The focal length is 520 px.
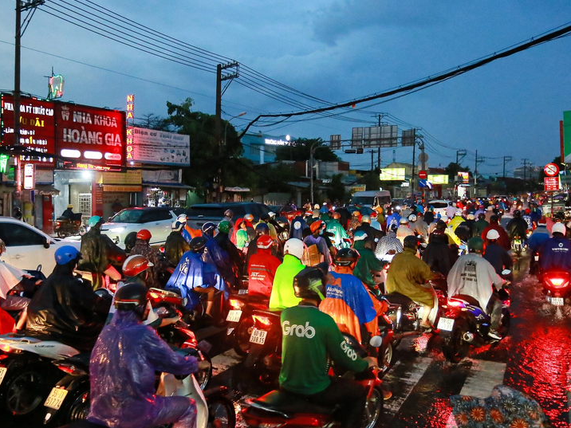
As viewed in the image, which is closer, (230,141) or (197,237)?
(197,237)

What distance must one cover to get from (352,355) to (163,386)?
1.37 metres

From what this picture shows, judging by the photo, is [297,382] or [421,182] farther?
[421,182]

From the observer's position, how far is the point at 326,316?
3.66 m

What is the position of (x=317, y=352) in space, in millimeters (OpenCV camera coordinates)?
(222, 951, 3532)

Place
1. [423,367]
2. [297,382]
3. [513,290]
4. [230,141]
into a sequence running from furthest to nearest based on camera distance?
[230,141], [513,290], [423,367], [297,382]

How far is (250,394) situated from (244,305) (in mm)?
1426

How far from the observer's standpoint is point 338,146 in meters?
54.8

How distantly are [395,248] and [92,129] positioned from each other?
23.2 m

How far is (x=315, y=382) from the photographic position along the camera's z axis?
354 cm

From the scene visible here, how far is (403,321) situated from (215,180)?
2334cm

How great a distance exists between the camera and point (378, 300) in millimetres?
6289

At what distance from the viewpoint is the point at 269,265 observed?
7.07 m

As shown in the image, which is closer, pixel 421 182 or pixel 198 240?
pixel 198 240

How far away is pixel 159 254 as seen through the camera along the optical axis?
972cm

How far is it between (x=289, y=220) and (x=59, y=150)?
17.2m

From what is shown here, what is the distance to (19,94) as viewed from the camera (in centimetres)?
2015

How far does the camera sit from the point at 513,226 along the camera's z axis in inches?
627

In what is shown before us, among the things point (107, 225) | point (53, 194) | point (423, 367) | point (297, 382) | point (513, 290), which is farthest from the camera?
point (53, 194)

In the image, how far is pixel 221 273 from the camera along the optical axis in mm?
7962

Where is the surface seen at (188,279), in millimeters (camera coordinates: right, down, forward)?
(-1332, 902, 7141)

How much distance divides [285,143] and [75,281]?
6072 cm

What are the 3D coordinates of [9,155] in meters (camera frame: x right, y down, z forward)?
(-10.97, -2.34, 20.75)
